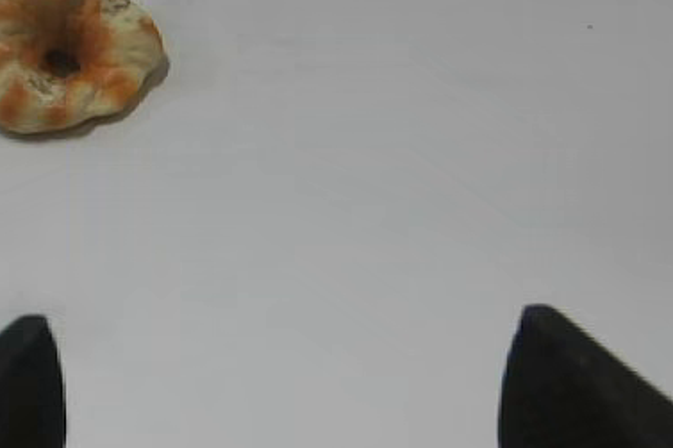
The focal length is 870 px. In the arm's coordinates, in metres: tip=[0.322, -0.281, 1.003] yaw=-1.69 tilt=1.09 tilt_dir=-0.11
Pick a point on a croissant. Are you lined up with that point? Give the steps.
Croissant: at (54, 40)
Where the gripper would land if it went straight down: below the picture
Error right in the picture: about -0.109 m
Error up in the picture: about 0.267 m
Picture right, in the arm's axes = (cos(yaw), sin(yaw)) = (cos(-1.69), sin(-1.69)) = (-0.119, -0.993)
Picture up, in the arm's axes = (-sin(yaw), cos(yaw)) = (0.993, -0.119)
Move = error right * picture right + error up * picture up = -0.109 * (-0.119, -0.993) + 0.267 * (0.993, -0.119) = (0.278, 0.076) m
Target = tip + move = (0.322, -0.281) + (0.278, 0.076) = (0.600, -0.205) m
Length of the move = sqrt(0.278^2 + 0.076^2) = 0.288 m
Lined up (within 0.02 m)? 0.288 >= 0.02, so no
